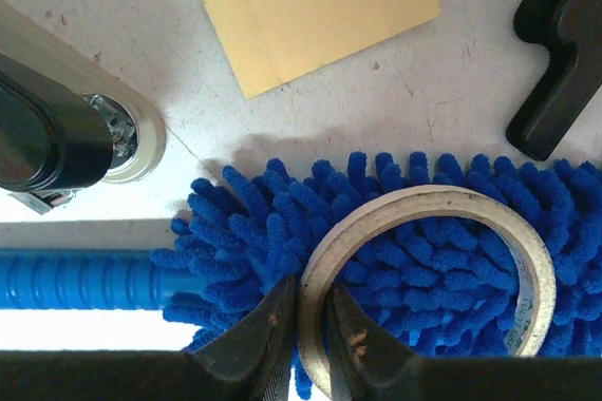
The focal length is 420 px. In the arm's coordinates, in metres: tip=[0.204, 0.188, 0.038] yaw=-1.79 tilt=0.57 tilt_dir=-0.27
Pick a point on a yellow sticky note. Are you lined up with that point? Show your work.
Yellow sticky note: pixel (280, 31)
Where the gripper would land: (311, 289)
Offset right in the picture ≈ -0.011 m
Offset up in the picture ≈ 0.089 m
Picture right, in the arm's axes = (cos(yaw), sin(yaw)) = (cos(-1.79), sin(-1.79)) = (-0.217, -0.976)
Picture up, in the arm's axes = (-sin(yaw), cos(yaw)) = (0.976, -0.217)
Move = offset right × picture right + offset up × picture up = -0.011 × (-0.217, -0.976) + 0.089 × (0.976, -0.217) = (0.089, -0.009) m
New position = tip + move = (0.204, 0.188) + (0.089, -0.009) = (0.293, 0.179) m
Distance to move = √(0.089² + (-0.009)²) = 0.089 m
Lined up (within 0.02 m)? 0.089 ≥ 0.02, so no
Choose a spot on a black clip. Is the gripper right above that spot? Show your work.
Black clip: pixel (587, 24)
Where the gripper would land: (311, 289)
Offset right in the picture ≈ 0.095 m
Offset up in the picture ≈ 0.091 m
Picture right, in the arm's axes = (cos(yaw), sin(yaw)) = (cos(-1.79), sin(-1.79)) = (-0.217, -0.976)
Picture up, in the arm's axes = (-sin(yaw), cos(yaw)) = (0.976, -0.217)
Move = offset right × picture right + offset up × picture up = 0.095 × (-0.217, -0.976) + 0.091 × (0.976, -0.217) = (0.068, -0.112) m
New position = tip + move = (0.204, 0.188) + (0.068, -0.112) = (0.272, 0.076) m
Distance to move = √(0.068² + (-0.112)²) = 0.131 m
Lined up (within 0.02 m)? 0.131 ≥ 0.02, so no
